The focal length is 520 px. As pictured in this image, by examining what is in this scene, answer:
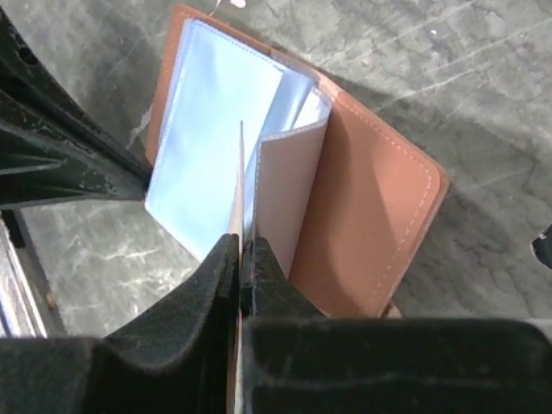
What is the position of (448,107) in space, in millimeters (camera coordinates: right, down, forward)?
(53, -31, 158)

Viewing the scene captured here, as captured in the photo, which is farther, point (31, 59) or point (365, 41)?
point (31, 59)

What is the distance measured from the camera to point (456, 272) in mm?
164

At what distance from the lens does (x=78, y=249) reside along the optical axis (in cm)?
33.0

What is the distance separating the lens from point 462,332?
0.112 ft

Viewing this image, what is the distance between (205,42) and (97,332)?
0.204 metres

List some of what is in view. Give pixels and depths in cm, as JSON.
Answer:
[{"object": "open sleeves", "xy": [209, 127], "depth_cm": 21.5}, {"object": "tan cover", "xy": [380, 212], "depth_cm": 16.8}]

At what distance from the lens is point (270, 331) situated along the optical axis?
0.034 metres

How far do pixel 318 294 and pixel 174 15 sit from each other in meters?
0.143

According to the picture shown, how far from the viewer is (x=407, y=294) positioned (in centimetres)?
17.6

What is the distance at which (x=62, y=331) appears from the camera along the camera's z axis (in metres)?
0.361

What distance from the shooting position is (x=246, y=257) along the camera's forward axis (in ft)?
0.409

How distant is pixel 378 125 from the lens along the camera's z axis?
0.168m

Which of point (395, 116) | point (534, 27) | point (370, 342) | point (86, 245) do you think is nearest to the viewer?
point (370, 342)

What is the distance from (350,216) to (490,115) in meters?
0.054

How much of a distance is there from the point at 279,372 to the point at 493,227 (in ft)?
0.452

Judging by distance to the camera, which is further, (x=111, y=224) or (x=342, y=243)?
(x=111, y=224)

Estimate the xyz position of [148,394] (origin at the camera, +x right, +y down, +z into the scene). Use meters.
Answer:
(-0.011, 0.016, 0.046)
